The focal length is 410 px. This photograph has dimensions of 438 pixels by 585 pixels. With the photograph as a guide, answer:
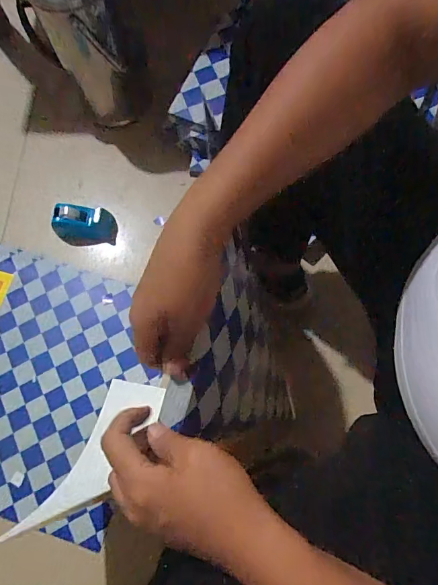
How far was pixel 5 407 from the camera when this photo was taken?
0.758 meters

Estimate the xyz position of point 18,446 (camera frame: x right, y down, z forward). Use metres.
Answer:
(-0.360, 0.276, 0.736)

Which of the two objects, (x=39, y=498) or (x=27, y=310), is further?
(x=27, y=310)

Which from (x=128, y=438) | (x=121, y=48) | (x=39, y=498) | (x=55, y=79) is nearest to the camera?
(x=128, y=438)

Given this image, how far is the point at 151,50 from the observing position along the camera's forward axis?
2.598 feet

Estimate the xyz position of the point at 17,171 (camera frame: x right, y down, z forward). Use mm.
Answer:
(-465, -277, 951)

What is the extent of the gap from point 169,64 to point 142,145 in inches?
9.11

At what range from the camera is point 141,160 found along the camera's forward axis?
1062 millimetres

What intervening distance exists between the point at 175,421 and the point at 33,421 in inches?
20.79

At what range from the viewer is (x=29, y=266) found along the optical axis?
0.843 metres

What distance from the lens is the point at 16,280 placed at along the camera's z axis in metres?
0.840

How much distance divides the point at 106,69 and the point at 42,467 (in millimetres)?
766

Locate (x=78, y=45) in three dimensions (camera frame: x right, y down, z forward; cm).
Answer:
(-26.1, -45.8, 76.7)

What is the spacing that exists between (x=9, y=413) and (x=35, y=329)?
158mm

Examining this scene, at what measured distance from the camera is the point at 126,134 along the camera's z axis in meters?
0.986

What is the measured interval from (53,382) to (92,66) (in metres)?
0.623

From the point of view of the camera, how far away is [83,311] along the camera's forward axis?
0.810m

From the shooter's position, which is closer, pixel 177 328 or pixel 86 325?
pixel 177 328

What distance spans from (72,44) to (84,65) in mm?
53

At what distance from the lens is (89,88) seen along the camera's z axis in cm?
87.5

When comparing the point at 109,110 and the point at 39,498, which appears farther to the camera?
the point at 109,110

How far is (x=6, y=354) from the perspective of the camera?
789 millimetres

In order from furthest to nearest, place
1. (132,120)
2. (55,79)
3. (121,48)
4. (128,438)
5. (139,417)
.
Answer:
(132,120), (55,79), (121,48), (139,417), (128,438)
